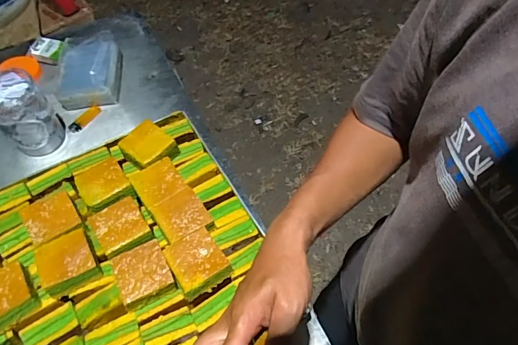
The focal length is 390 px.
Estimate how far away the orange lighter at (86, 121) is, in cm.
84.8
